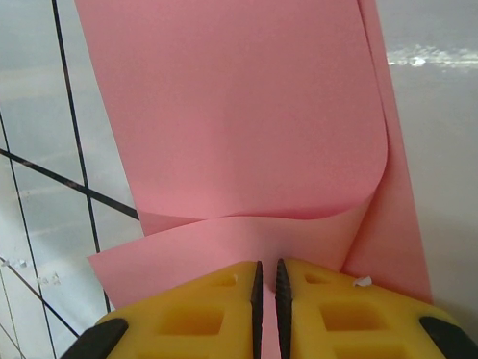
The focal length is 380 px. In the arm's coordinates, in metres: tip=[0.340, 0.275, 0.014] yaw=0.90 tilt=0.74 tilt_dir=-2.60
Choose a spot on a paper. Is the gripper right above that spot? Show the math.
Paper: at (229, 18)
Spot straight below the gripper: (283, 271)
Gap right in the image ≈ -0.012 m
Gap up in the image ≈ 0.062 m
Image right, in the arm's axes = (cos(yaw), sin(yaw)) = (cos(0.90), sin(0.90)) = (0.622, 0.783)
Image up, in the arm's axes = (-sin(yaw), cos(yaw)) = (-0.783, 0.622)
Move = gap right · image right + gap up · image up = -0.012 · (0.622, 0.783) + 0.062 · (-0.783, 0.622) = (-0.056, 0.029) m
New position = tip + move = (0.340, 0.275) + (-0.056, 0.029) = (0.284, 0.304) m
Length of the move = √((-0.056)² + 0.029²) = 0.063 m
Lined up (within 0.02 m)? 0.063 ≥ 0.02, so no
